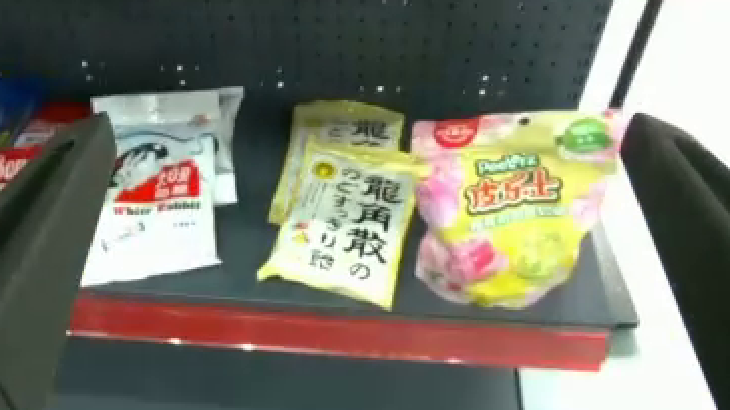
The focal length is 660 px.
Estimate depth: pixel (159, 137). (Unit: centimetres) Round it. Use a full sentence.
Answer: Looking through the camera, pixel (159, 137) is about 71 centimetres away.
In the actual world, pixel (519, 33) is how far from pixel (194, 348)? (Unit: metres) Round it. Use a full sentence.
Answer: A straight line from pixel (519, 33) to pixel (194, 348) would be 0.67 metres long.
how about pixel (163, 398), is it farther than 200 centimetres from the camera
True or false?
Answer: false
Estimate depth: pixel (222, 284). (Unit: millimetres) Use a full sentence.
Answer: Pixel (222, 284) is at a depth of 649 millimetres.
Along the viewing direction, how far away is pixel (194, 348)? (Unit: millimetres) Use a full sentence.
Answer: The depth of pixel (194, 348) is 1039 millimetres.
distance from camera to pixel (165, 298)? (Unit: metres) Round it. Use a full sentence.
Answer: In camera coordinates, pixel (165, 298) has a depth of 0.64 metres.
